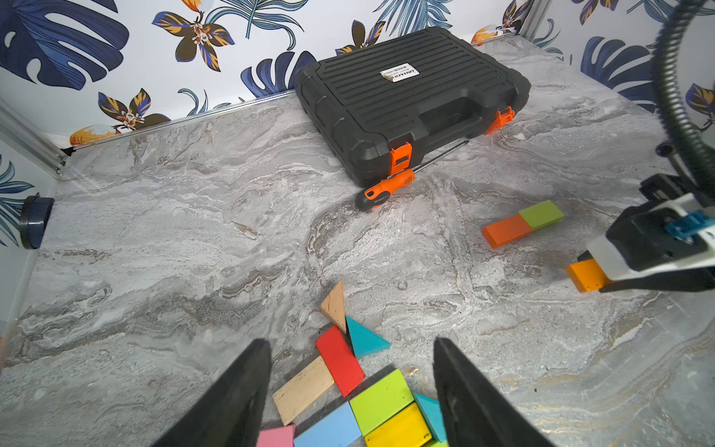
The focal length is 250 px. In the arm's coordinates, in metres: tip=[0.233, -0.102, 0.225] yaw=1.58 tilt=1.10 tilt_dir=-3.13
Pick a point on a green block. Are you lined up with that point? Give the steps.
Green block: at (385, 398)
Spot straight below the gripper: (354, 386)
Offset right in the image ≈ 0.032 m
Offset up in the image ≈ -0.010 m
Image right, in the arm's axes = (cos(yaw), sin(yaw)) = (cos(1.58), sin(1.58)) = (-0.009, 1.000)
Image up, in the arm's axes = (-sin(yaw), cos(yaw)) = (-1.000, -0.009)
Move = offset right × image right + offset up × image up = 0.032 × (-0.009, 1.000) + (-0.010) × (-1.000, -0.009) = (0.010, 0.032) m
Goal = tip + move = (0.233, -0.102) + (0.010, 0.032) = (0.243, -0.070) m
Distance to move = √(0.010² + 0.032²) = 0.034 m
Lined up (within 0.02 m)? 0.034 ≥ 0.02, so no
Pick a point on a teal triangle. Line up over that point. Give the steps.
Teal triangle: at (368, 343)
Spot straight below the gripper: (354, 386)
Offset right in the image ≈ 0.016 m
Offset up in the image ≈ 0.037 m
Image right, in the arm's axes = (cos(yaw), sin(yaw)) = (cos(1.58), sin(1.58)) = (-0.009, 1.000)
Image up, in the arm's axes = (-sin(yaw), cos(yaw)) = (-1.000, -0.009)
Move = offset right × image right + offset up × image up = 0.016 × (-0.009, 1.000) + 0.037 × (-1.000, -0.009) = (-0.037, 0.016) m
Goal = tip + move = (0.233, -0.102) + (-0.037, 0.016) = (0.196, -0.086) m
Distance to move = √((-0.037)² + 0.016²) = 0.040 m
Lined up already (within 0.02 m)? 0.040 ≥ 0.02, so no
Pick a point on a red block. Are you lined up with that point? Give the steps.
Red block: at (343, 367)
Spot straight below the gripper: (354, 386)
Offset right in the image ≈ -0.012 m
Offset up in the image ≈ 0.016 m
Image right, in the arm's axes = (cos(yaw), sin(yaw)) = (cos(1.58), sin(1.58)) = (-0.009, 1.000)
Image up, in the arm's axes = (-sin(yaw), cos(yaw)) = (-1.000, -0.009)
Move = offset right × image right + offset up × image up = -0.012 × (-0.009, 1.000) + 0.016 × (-1.000, -0.009) = (-0.016, -0.012) m
Goal = tip + move = (0.233, -0.102) + (-0.016, -0.012) = (0.217, -0.114) m
Distance to move = √((-0.016)² + (-0.012)²) = 0.02000 m
Lined up (within 0.02 m)? 0.02000 ≥ 0.02, so no
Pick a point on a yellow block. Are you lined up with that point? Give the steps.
Yellow block: at (406, 430)
Spot straight below the gripper: (354, 386)
Offset right in the image ≈ 0.050 m
Offset up in the image ≈ -0.034 m
Image right, in the arm's axes = (cos(yaw), sin(yaw)) = (cos(1.58), sin(1.58)) = (-0.009, 1.000)
Image up, in the arm's axes = (-sin(yaw), cos(yaw)) = (-1.000, -0.009)
Move = offset right × image right + offset up × image up = 0.050 × (-0.009, 1.000) + (-0.034) × (-1.000, -0.009) = (0.034, 0.050) m
Goal = tip + move = (0.233, -0.102) + (0.034, 0.050) = (0.267, -0.052) m
Distance to move = √(0.034² + 0.050²) = 0.060 m
Lined up (within 0.02 m)? 0.060 ≥ 0.02, so no
